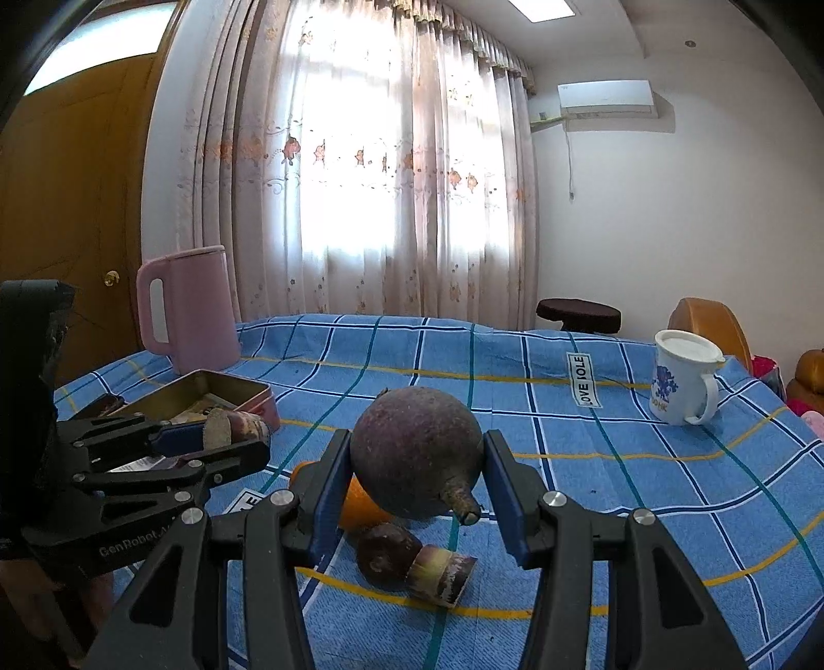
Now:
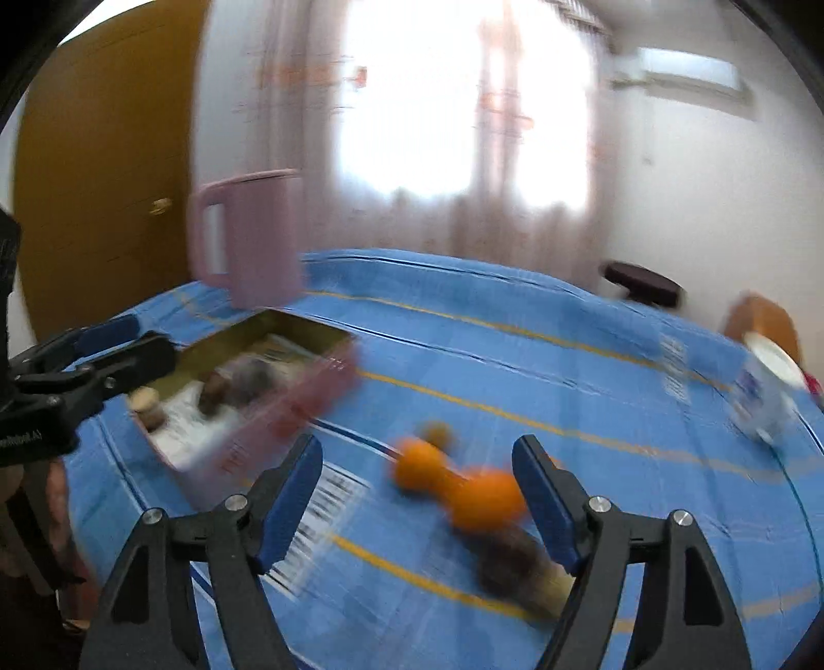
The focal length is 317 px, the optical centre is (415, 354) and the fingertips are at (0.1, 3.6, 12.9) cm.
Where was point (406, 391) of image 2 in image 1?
[316, 431]
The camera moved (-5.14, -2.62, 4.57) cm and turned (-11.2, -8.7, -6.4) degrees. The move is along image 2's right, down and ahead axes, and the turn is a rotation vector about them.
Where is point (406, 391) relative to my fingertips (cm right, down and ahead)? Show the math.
Same point in image 1: (316, 431)
Lens distortion: too large to triangulate
Estimated depth ≈ 28.6 cm
Right of the camera = (x - centre x) × depth / focal length = (406 - 415) × 28.6 / 317 = -0.8 cm
Down from the camera = (y - centre y) × depth / focal length = (391 - 354) × 28.6 / 317 = 3.3 cm
From the fingertips = (right, down, depth) - fingertips = (-0.8, 3.3, 28.6) - (0.1, 3.6, 12.9) = (-0.9, -0.3, 15.7) cm
If I closed now, would that point be between the fingertips? no
